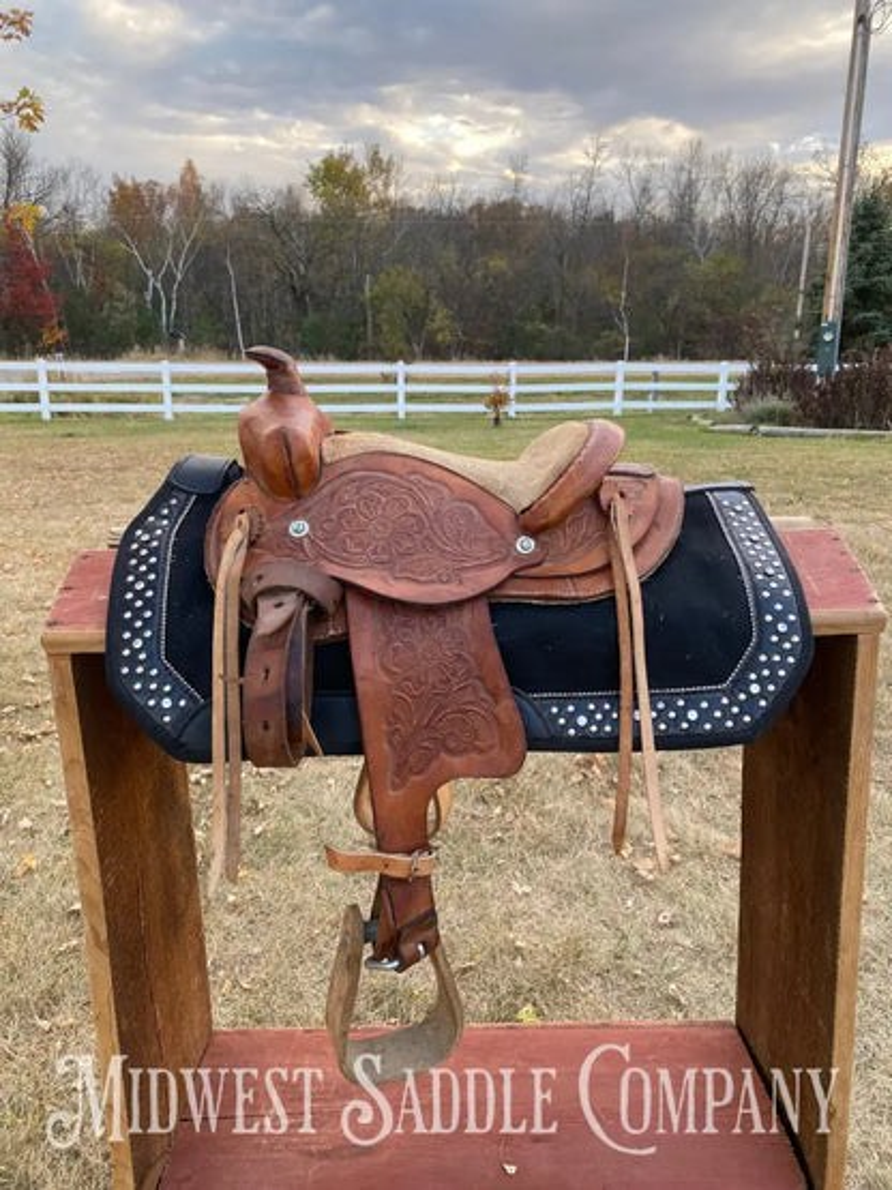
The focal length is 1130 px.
In camera coordinates, the stirrup at x=397, y=1040 has a depth of 104.8 cm.
The distance of the wooden plank at x=807, y=884 from the stirrup at x=397, y=1040 is about 43.6 cm.
The depth of the wooden plank at x=807, y=884 is 113.7 cm.
The leather saddle string at x=226, y=710 and the saddle pad at x=543, y=650 are 27.7 cm apart.
Looking through the camera, the saddle pad at x=543, y=650 is about 98.7 cm away.
